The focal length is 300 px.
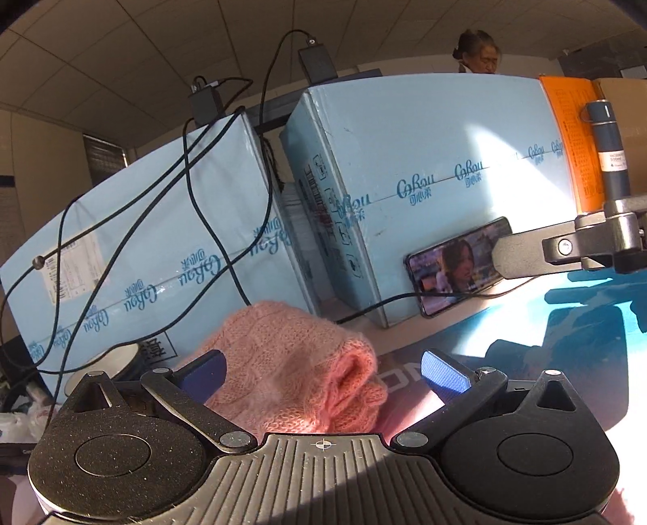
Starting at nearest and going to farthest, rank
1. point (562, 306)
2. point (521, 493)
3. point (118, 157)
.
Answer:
1. point (521, 493)
2. point (562, 306)
3. point (118, 157)

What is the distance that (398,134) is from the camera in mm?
296

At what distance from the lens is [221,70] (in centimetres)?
245.1

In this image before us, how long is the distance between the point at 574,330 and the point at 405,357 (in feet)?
0.507

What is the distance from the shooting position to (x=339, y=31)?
2.353m

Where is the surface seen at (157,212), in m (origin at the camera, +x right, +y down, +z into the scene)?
(-0.179, -0.071, 0.282)

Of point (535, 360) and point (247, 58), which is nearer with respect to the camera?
point (535, 360)

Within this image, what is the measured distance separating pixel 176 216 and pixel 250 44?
2.905m

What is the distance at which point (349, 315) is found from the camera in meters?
0.388

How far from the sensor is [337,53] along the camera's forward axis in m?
2.865

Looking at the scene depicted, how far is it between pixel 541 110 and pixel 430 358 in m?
0.520

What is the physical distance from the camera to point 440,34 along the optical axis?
2.670 m

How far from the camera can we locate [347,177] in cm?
28.9

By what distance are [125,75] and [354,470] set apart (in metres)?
2.980

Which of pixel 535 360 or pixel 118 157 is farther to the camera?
pixel 118 157

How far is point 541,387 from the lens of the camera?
0.075m

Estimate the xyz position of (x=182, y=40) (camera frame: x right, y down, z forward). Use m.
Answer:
(-1.151, -1.939, 1.671)

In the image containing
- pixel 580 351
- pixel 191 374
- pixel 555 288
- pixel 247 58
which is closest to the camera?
pixel 191 374

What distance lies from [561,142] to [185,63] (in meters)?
2.941

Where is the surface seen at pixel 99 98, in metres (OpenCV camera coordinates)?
(-2.058, -1.645, 1.799)

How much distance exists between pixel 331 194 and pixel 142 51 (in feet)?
8.396

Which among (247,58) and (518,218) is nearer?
(518,218)

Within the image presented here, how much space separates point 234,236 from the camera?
0.291 metres
